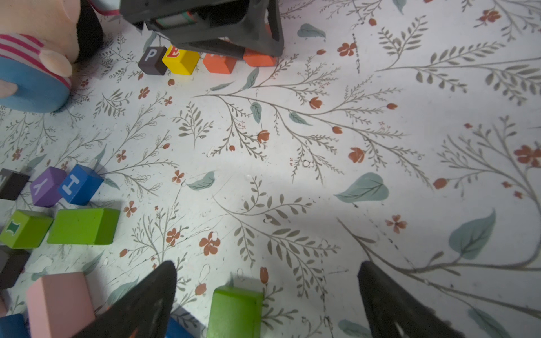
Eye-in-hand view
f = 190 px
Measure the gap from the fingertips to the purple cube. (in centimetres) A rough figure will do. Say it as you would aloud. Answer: twenty-six centimetres
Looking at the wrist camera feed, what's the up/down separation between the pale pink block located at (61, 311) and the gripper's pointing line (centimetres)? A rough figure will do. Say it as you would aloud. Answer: down six centimetres
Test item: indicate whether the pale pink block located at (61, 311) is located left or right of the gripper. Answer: left
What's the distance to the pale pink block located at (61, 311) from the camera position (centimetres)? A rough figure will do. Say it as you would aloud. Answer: fourteen centimetres
